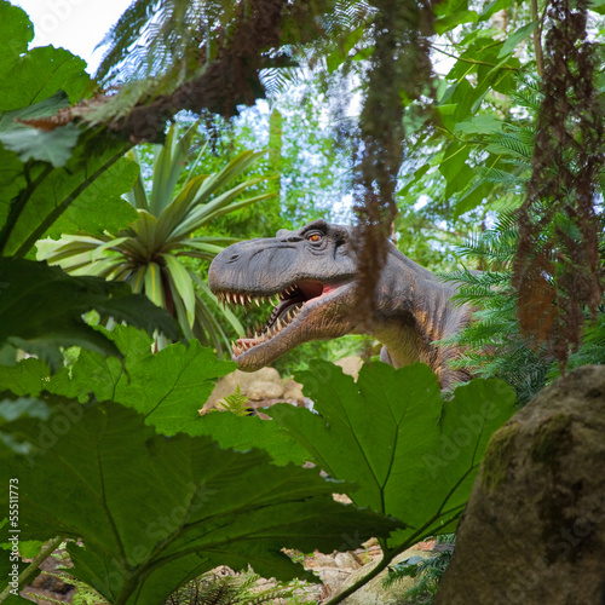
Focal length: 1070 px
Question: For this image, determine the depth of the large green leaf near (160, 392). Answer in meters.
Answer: 3.446 meters

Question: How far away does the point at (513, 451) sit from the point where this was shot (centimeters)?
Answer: 300.7 centimeters

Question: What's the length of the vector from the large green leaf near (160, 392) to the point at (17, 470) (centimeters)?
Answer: 54.9 centimeters

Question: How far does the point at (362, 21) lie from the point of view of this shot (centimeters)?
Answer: 301.0 centimeters

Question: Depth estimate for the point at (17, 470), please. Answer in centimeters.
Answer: 308.3 centimeters

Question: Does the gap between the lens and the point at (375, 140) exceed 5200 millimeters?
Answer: no

